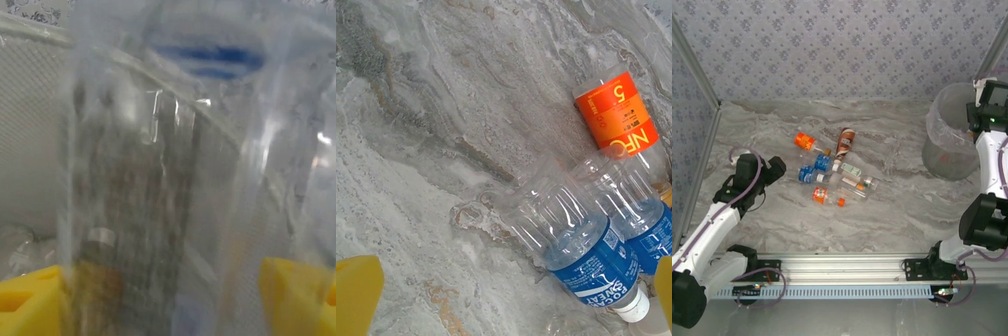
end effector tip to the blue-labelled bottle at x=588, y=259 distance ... 13.0 centimetres
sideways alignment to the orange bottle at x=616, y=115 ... right: 9.5 centimetres
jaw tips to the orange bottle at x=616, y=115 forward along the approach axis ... 19.2 centimetres
